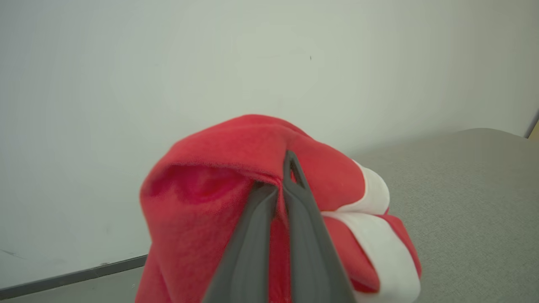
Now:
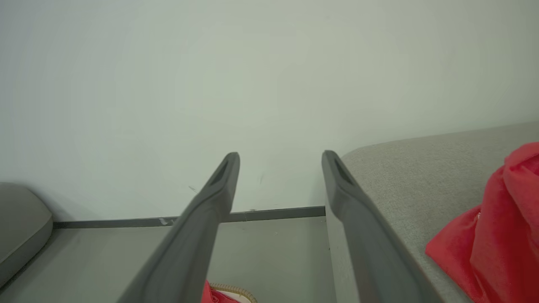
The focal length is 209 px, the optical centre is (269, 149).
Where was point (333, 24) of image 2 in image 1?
[166, 45]
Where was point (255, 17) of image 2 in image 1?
[66, 27]
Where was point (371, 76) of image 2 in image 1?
[217, 102]
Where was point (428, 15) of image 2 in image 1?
[260, 49]
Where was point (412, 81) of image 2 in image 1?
[256, 107]
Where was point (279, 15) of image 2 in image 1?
[97, 28]
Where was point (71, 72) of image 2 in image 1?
out of view
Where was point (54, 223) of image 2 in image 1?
out of view
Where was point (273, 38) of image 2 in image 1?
[95, 53]
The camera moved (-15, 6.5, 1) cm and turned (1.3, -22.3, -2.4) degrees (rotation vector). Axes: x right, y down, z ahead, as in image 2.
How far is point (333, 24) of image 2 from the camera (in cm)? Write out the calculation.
Match in image 1: (166, 45)
Lens distortion: small
Corrected for the turn = (166, 45) rotated by (-1.3, 22.3, 2.4) degrees = (259, 58)
Disparity in x = 259 - 333 = -74 px
Pixels from centre = 259 - 269 = -10 px
Depth = (focal length * move right - pixels from centre * move ahead) / disparity = (209 * (-15) - (-10) * 1) / (-74) = (-3135 - (-10)) / (-74) = -3125 / (-74) = 42.2 cm
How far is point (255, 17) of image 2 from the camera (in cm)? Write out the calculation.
Match in image 1: (66, 27)
Lens distortion: too large to triangulate
Estimated depth ~ 42.6 cm
